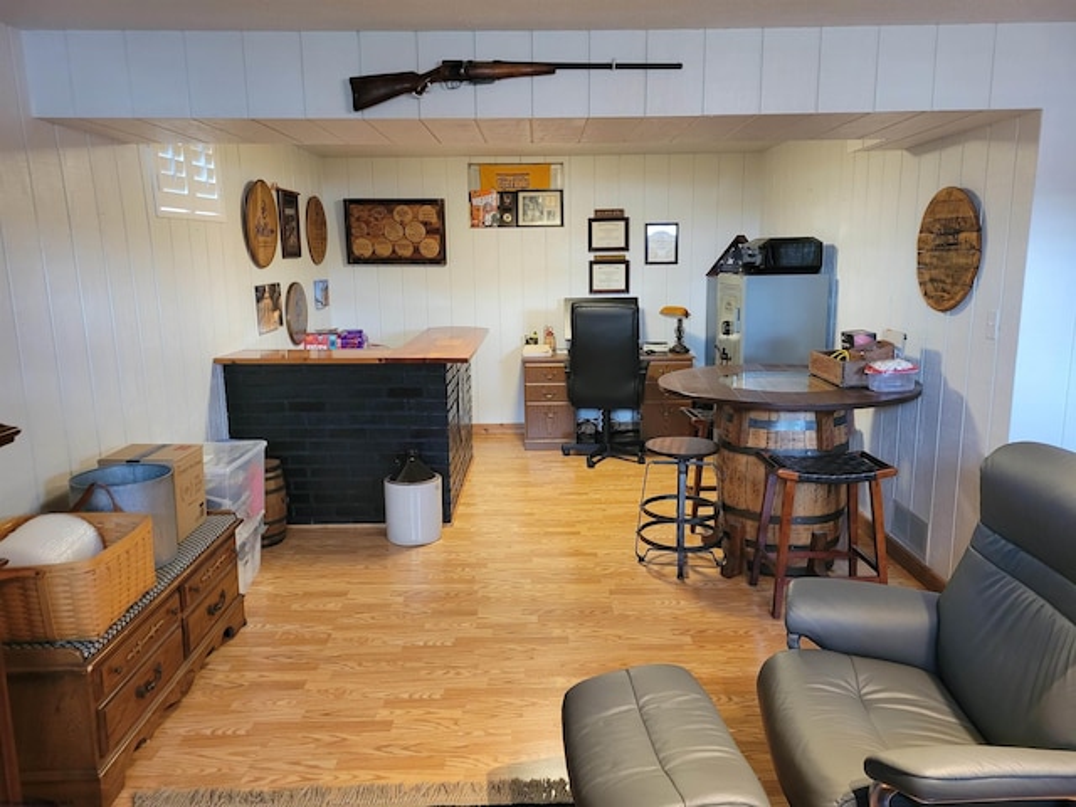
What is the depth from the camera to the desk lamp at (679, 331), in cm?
617.6
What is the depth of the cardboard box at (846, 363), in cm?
347.9
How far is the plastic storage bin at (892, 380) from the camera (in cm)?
339.8
